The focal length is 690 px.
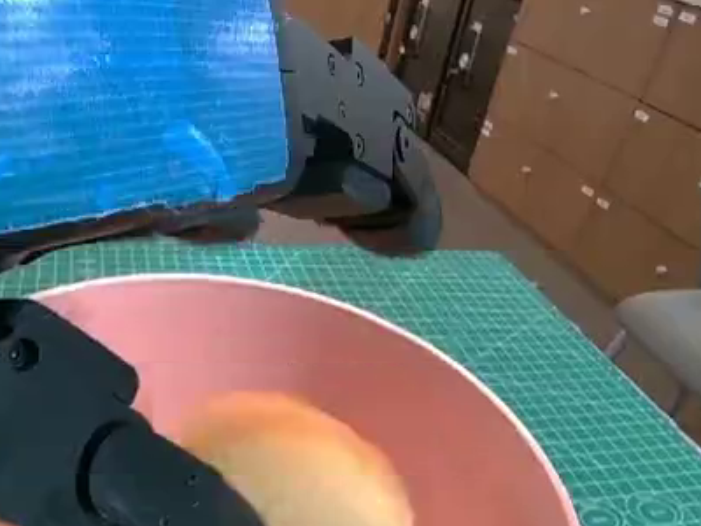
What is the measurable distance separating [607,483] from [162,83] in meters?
0.345

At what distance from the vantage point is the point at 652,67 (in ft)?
6.409

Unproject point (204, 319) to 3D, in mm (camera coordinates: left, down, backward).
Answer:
(56, 22, -259)

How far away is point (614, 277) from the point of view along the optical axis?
2026 millimetres

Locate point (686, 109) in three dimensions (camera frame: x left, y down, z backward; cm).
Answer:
(-85.3, -38.8, -185.7)

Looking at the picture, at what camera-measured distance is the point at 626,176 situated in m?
2.010

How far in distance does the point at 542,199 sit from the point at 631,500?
204.4cm

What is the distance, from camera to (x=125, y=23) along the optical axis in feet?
0.218

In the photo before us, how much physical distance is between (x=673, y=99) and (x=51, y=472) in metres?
2.060

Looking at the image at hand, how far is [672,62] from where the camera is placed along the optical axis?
1.906m

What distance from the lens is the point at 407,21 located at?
3.177m

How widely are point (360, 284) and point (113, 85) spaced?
16.34 inches

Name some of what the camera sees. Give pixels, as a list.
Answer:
- pale round roll (319, 500)

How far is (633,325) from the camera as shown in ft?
4.011

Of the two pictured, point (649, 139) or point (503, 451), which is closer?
point (503, 451)

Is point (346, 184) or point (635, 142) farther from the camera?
point (635, 142)

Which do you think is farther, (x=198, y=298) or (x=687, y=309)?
(x=687, y=309)

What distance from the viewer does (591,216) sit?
212.0 cm
